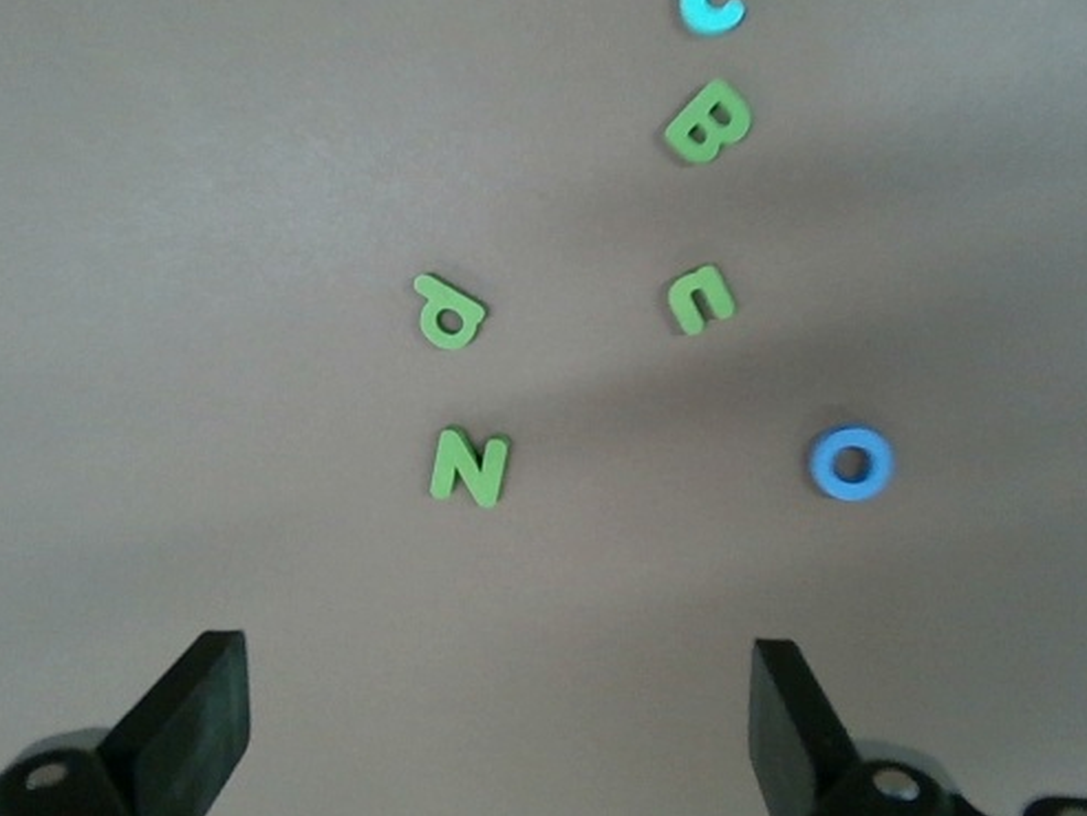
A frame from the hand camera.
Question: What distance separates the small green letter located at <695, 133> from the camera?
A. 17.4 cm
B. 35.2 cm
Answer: B.

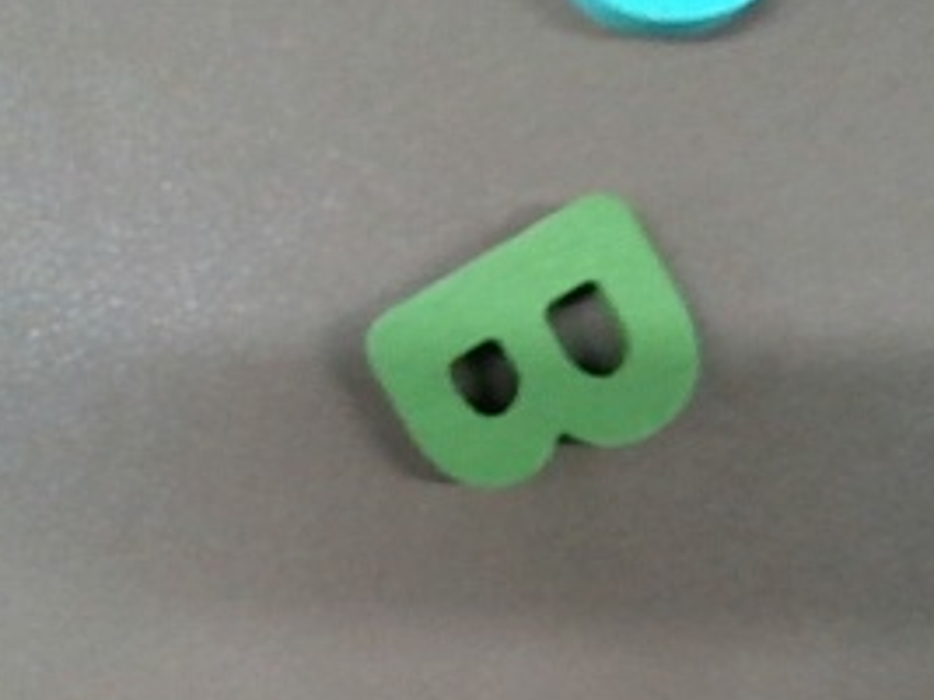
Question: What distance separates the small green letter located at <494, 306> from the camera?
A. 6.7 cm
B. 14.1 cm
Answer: B.

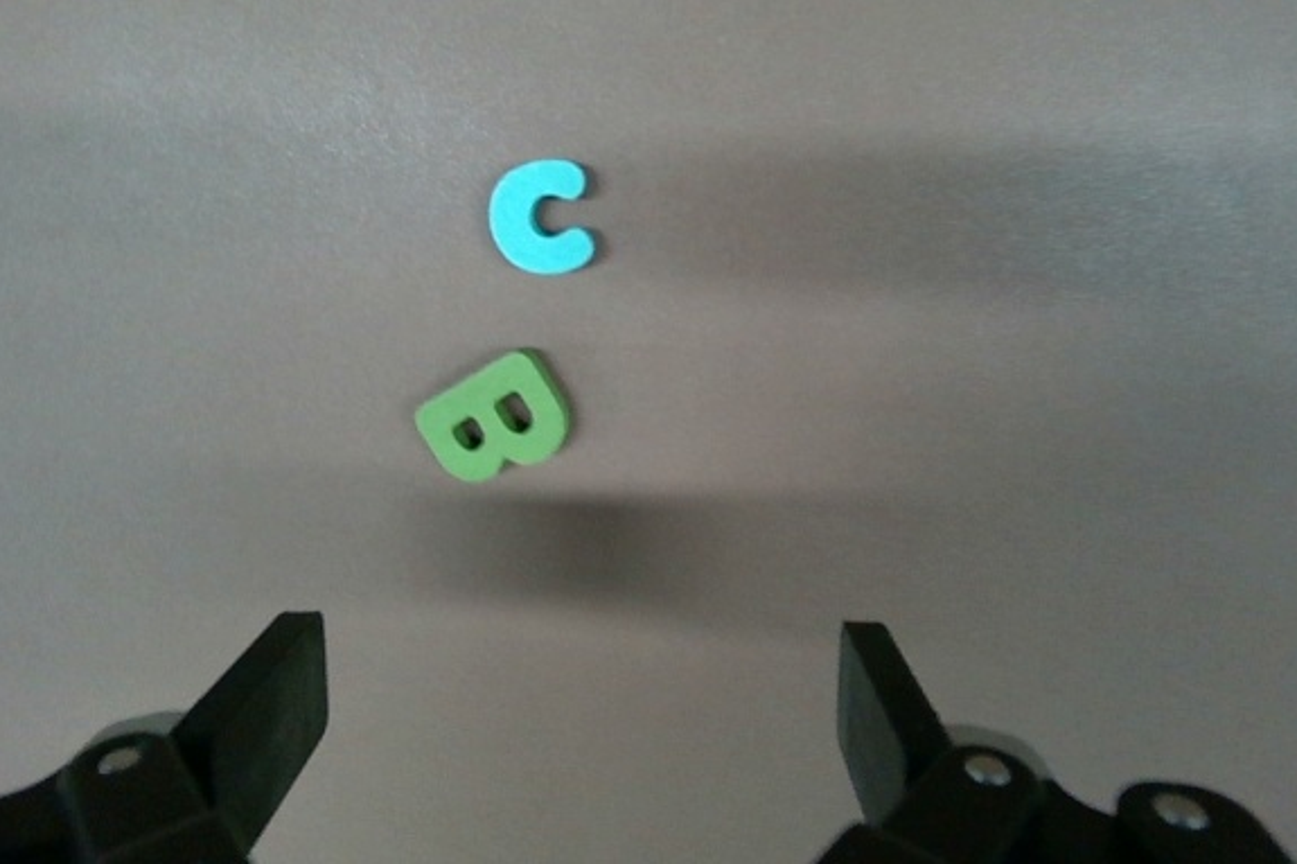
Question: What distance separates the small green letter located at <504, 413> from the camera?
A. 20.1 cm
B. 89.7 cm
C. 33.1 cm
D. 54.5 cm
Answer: A.

